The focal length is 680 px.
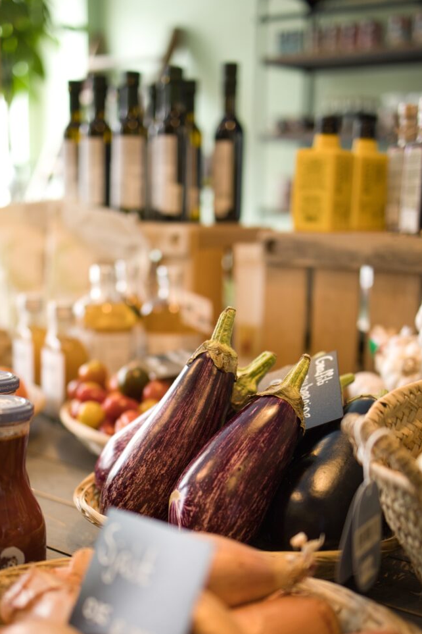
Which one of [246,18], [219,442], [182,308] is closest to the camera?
[219,442]

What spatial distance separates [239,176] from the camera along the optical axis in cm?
182

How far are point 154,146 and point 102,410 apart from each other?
3.01 feet

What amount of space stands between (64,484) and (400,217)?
2.60ft

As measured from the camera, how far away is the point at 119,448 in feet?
2.30

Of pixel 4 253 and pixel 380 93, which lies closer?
pixel 4 253

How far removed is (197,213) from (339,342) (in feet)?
2.10

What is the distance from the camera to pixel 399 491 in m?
0.48

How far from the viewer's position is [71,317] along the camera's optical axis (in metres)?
1.23

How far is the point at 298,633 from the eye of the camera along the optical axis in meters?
0.45

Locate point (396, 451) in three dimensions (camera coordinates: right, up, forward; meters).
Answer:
(0.13, -0.09, 0.48)

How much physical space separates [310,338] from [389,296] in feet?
0.67

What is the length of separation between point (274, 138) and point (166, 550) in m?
3.80

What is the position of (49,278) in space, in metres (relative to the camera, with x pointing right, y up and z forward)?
(-0.39, 0.09, 1.64)

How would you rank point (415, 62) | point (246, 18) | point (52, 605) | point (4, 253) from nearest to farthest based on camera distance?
point (52, 605) < point (4, 253) < point (415, 62) < point (246, 18)

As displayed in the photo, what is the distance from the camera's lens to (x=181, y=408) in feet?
2.10

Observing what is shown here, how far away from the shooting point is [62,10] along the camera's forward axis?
506cm

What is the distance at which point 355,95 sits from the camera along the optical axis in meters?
3.90

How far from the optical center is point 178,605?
14.5 inches

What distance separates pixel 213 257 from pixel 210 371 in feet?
3.88

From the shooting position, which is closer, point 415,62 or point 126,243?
point 126,243

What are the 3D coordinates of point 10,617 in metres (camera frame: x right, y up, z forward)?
(-0.14, -0.20, 0.46)

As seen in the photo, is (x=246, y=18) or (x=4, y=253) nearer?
(x=4, y=253)
